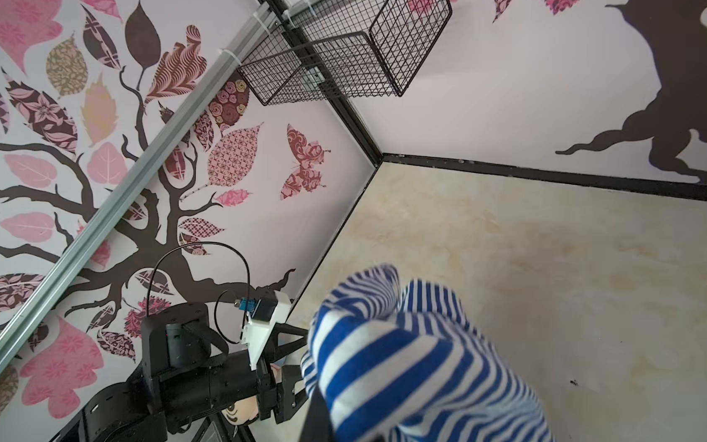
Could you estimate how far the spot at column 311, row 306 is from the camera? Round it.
70 cm
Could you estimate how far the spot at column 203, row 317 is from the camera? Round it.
34 cm
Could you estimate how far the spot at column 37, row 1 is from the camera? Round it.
37 cm
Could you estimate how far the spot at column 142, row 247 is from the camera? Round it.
53 cm
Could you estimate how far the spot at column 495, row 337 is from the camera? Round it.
45 cm
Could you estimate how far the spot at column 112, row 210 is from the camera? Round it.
46 cm
